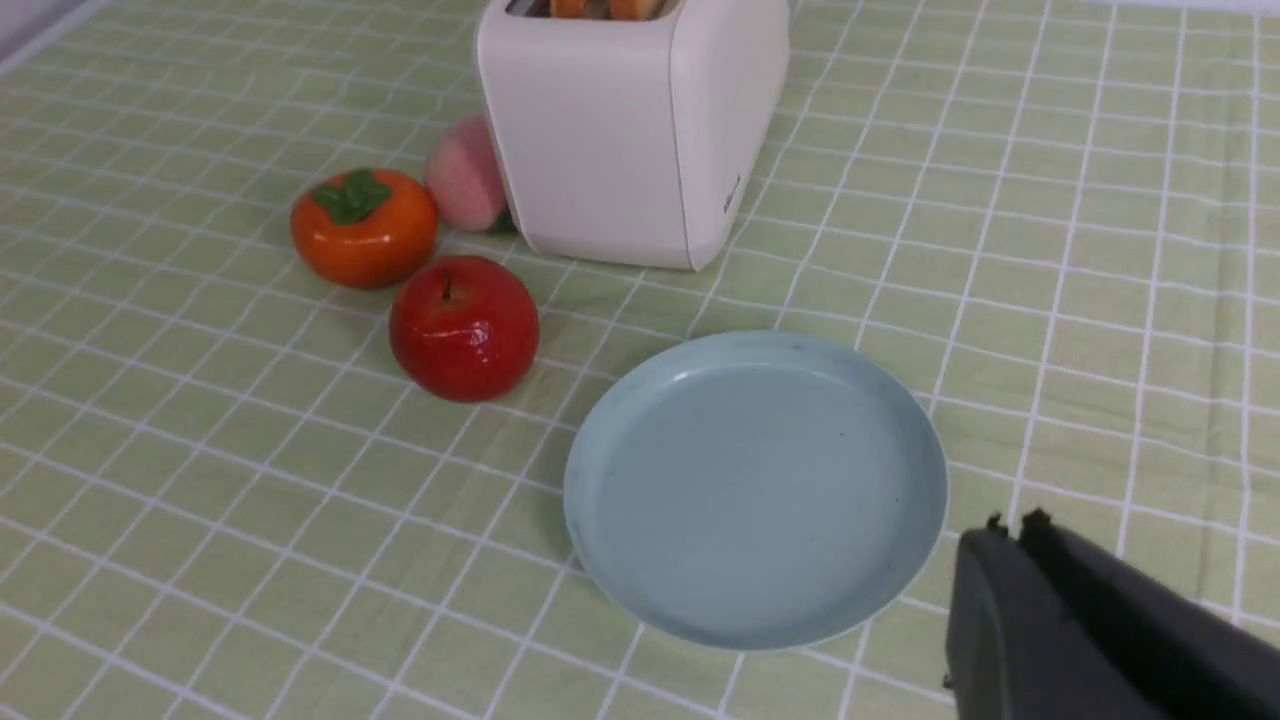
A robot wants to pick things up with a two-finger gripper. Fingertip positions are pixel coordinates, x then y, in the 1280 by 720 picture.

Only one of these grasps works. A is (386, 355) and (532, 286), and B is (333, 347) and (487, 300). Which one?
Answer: A

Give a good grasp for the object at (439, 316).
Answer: [[389, 363], [541, 299]]

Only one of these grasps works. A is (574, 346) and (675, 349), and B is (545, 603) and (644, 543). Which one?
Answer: B

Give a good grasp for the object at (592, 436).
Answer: [[544, 442], [652, 448]]

